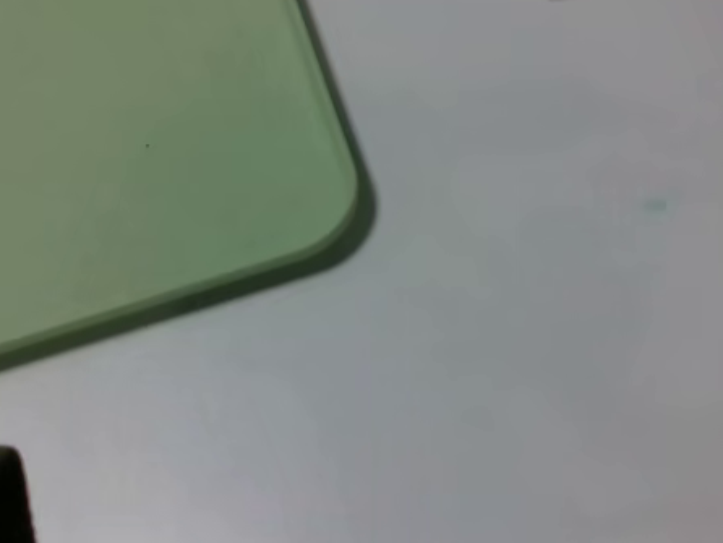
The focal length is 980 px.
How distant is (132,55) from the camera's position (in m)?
0.382

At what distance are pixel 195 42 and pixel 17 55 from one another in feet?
0.223

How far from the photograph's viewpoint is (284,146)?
365mm

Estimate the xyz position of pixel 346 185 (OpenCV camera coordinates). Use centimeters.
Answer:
(-0.6, -3.1, 35.6)

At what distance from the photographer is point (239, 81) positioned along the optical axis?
1.237 ft

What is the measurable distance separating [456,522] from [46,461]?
0.426 ft

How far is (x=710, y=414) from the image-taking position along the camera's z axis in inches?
12.16

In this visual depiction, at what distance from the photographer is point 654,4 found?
393mm

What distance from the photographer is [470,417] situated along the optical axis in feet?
1.031

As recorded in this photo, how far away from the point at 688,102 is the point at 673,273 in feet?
0.242

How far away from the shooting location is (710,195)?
0.348 metres

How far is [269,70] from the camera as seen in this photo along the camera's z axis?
0.380 metres

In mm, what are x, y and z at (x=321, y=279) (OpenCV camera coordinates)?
(-14, 3, 342)

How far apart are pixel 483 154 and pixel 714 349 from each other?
0.106 m

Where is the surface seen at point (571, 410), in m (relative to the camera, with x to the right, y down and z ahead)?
(0.067, 0.044, 0.313)

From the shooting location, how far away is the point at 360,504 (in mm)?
302

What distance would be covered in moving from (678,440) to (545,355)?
0.048m

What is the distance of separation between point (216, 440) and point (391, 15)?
188mm
